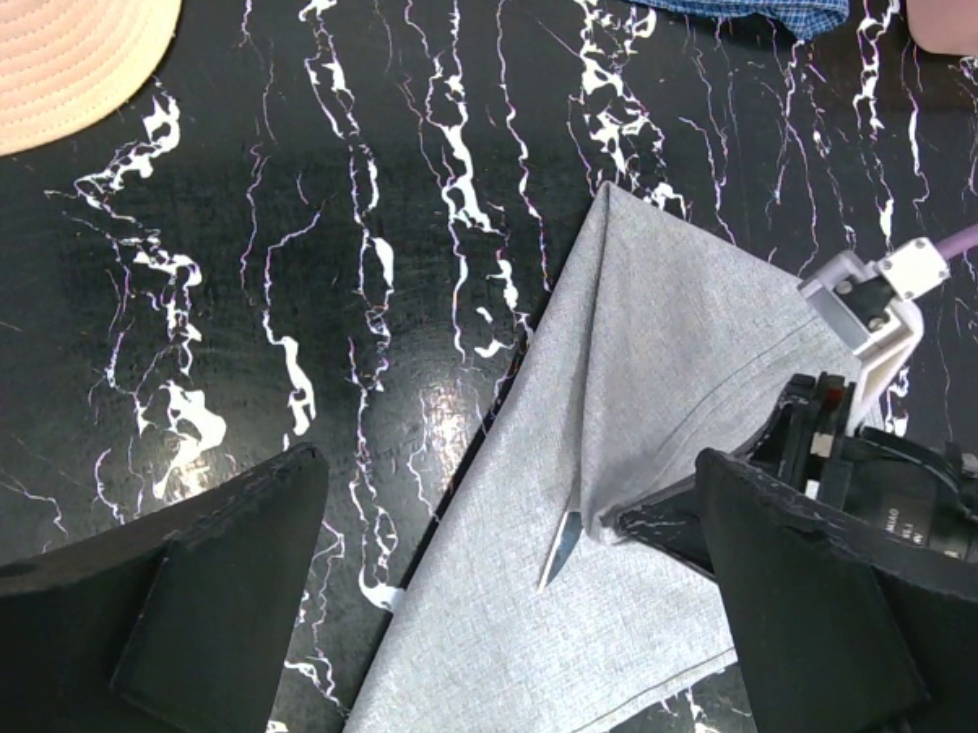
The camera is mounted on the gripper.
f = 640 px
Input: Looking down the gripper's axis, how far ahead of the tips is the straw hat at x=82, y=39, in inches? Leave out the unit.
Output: 8.5
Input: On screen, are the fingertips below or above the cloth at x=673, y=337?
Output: below
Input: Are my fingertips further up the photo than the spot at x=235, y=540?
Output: yes
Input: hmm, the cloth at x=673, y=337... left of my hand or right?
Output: right
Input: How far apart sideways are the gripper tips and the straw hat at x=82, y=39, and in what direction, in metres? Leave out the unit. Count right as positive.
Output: -0.198
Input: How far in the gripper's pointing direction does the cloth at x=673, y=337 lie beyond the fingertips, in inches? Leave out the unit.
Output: 8.0
